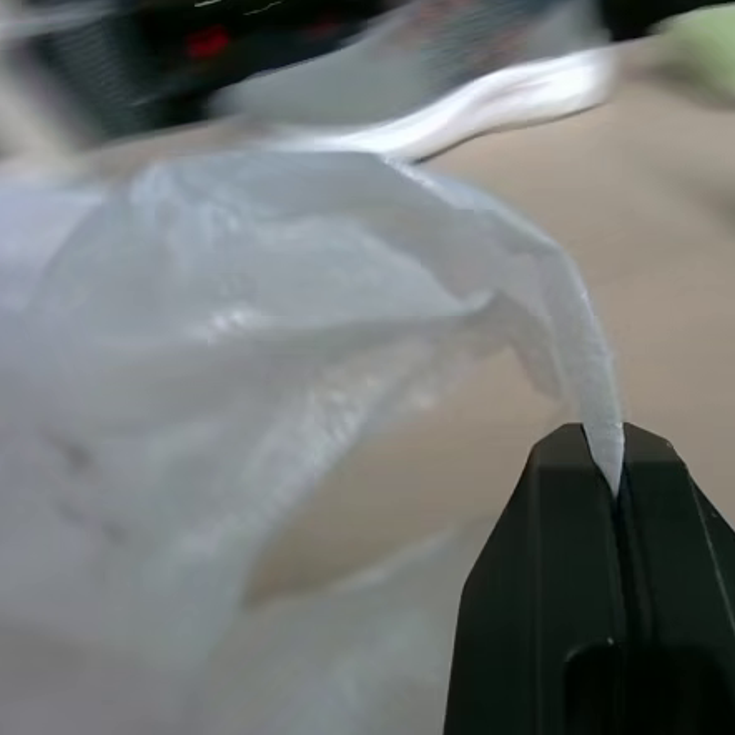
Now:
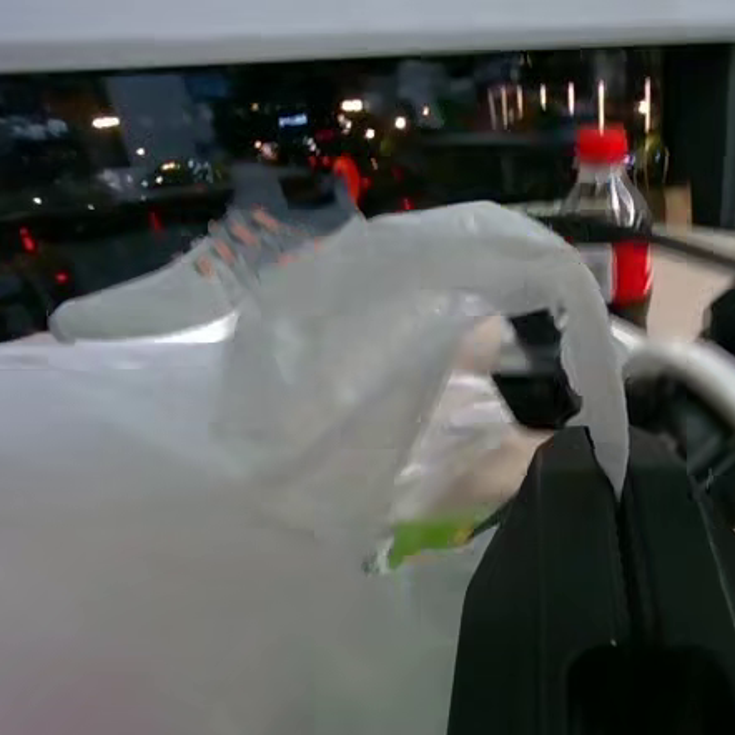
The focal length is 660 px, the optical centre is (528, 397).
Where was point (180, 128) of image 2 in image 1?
out of view
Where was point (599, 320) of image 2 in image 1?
moved
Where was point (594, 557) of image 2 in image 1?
on the gripper
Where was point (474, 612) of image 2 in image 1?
on the gripper
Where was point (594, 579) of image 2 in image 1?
on the gripper
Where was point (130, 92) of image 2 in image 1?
out of view
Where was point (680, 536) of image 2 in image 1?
on the gripper
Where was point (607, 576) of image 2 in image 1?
on the gripper
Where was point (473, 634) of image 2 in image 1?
on the gripper
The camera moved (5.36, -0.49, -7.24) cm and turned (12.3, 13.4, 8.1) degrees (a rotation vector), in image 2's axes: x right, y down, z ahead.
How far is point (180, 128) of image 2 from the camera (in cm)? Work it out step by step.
In image 1: out of view, so can't triangulate
Depth by eye ≈ 88.0 cm
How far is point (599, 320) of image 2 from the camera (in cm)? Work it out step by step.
In image 1: it moved, so can't triangulate
Depth by eye ≈ 7.9 cm
